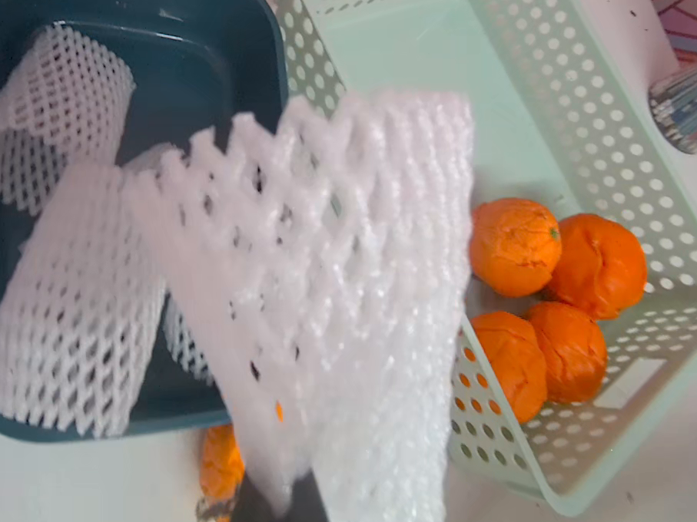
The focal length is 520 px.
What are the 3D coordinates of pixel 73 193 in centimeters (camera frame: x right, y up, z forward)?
(-11.6, 2.7, 20.1)

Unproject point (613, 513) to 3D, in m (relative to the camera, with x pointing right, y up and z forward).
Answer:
(0.187, -0.168, 0.435)

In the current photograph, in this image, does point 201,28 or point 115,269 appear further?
point 201,28

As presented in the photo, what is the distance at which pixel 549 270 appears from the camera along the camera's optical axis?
0.374 metres

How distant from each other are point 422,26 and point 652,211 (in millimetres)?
233

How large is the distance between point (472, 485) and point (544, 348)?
0.097 m

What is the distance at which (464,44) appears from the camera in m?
0.469

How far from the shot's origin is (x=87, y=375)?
19.6 centimetres

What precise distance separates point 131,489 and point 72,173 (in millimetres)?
160

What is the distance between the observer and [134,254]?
209 mm

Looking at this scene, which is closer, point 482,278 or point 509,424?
point 509,424

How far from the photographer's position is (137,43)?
30.9 cm

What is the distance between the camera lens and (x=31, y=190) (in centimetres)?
23.2

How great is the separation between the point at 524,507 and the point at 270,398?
1.174 feet

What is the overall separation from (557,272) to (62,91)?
343mm

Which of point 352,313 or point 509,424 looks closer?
point 352,313

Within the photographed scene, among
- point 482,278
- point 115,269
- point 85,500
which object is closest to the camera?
point 115,269

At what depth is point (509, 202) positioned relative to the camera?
383mm

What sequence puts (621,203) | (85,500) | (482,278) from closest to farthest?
1. (85,500)
2. (482,278)
3. (621,203)

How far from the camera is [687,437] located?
49.3cm

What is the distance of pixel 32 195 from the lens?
23.4cm

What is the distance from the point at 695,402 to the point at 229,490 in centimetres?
42.8

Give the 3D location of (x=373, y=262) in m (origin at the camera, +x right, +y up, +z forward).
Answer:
(0.004, 0.000, 0.100)
